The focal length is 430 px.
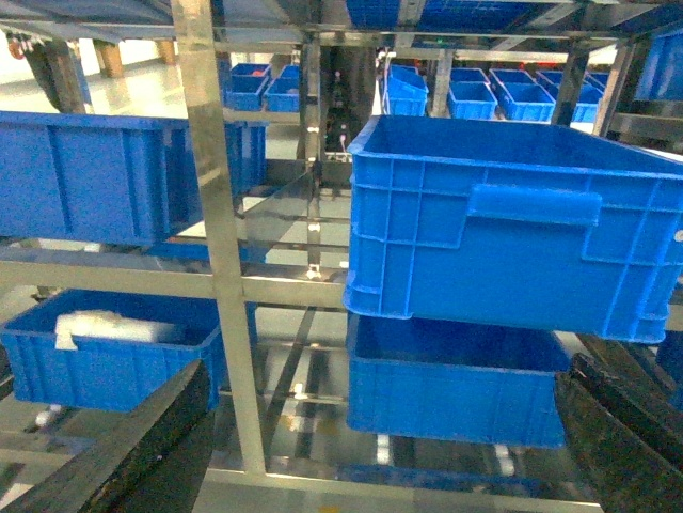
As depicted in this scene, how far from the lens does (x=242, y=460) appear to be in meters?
0.78

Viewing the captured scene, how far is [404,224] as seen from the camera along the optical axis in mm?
410

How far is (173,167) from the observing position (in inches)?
25.92

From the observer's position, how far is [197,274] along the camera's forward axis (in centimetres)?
57.0

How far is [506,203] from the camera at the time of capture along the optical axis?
37.6 centimetres

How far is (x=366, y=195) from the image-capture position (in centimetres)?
40.2

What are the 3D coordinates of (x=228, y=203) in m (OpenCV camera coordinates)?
(-0.147, -0.078, 0.514)

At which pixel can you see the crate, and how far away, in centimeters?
(512, 214), 37.6 centimeters

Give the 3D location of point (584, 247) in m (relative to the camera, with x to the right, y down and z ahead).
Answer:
(0.212, -0.020, 0.394)

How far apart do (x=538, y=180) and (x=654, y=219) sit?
11.3cm

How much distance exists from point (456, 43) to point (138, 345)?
950 millimetres

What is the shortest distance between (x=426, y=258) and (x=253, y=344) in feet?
1.09

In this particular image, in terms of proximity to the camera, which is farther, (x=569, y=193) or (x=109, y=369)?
(x=109, y=369)

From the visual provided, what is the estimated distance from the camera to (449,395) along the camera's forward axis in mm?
797

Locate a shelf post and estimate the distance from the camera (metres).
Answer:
(218,267), 0.557 metres

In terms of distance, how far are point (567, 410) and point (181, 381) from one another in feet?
0.30

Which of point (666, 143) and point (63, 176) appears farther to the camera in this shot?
point (666, 143)

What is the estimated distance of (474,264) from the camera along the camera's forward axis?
418mm

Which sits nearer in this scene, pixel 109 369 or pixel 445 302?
pixel 445 302
